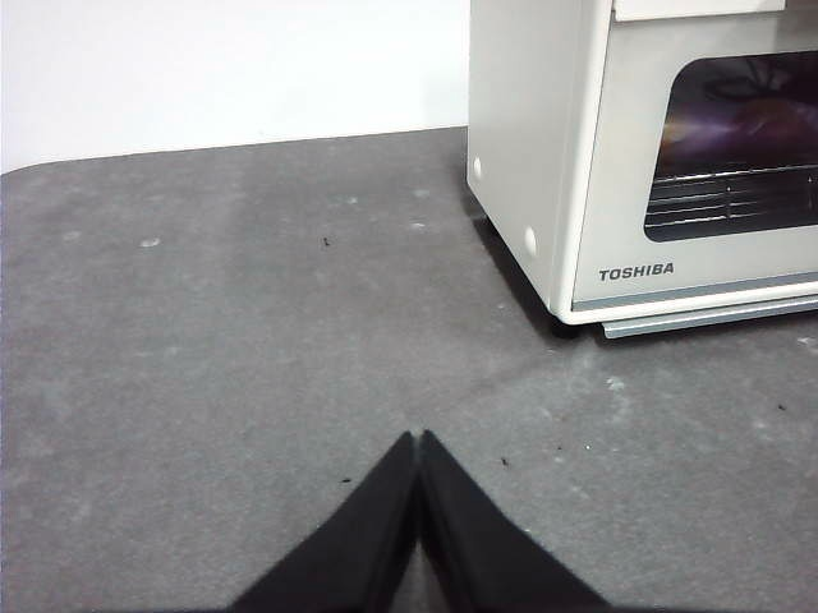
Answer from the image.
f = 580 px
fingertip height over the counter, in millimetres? 119 millimetres.
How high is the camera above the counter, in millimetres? 211 millimetres.
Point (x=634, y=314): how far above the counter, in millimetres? 26 millimetres.
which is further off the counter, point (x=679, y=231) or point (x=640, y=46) Point (x=640, y=46).
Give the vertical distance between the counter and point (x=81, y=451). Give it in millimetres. 0 millimetres.
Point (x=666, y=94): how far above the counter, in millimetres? 144 millimetres.
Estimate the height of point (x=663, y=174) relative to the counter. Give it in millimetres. 106 millimetres.
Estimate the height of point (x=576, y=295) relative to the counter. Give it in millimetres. 41 millimetres.
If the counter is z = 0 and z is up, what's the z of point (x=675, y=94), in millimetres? 144 millimetres.
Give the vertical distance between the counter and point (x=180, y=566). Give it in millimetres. 0 millimetres.
